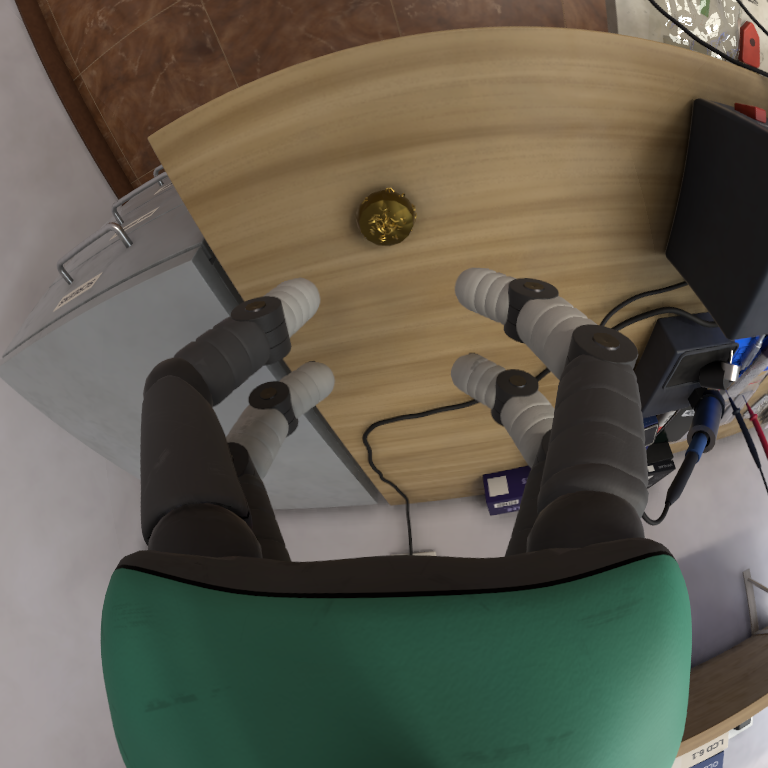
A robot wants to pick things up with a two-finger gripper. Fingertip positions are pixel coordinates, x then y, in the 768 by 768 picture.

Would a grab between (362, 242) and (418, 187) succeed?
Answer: Yes

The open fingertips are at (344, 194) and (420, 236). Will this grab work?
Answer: Yes

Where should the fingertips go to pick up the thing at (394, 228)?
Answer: [[338, 216], [433, 212]]

